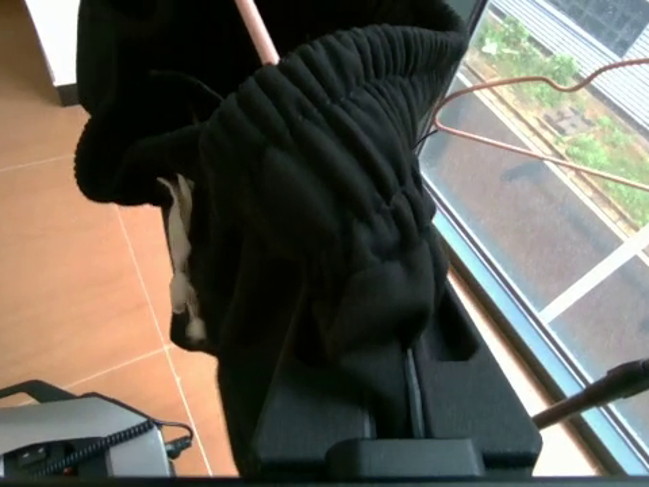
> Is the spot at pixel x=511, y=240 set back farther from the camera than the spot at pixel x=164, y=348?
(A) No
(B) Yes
(B)
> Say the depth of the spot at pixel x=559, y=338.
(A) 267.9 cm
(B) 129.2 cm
(B)
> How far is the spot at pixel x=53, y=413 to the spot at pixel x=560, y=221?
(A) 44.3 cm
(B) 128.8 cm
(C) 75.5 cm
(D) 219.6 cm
(B)
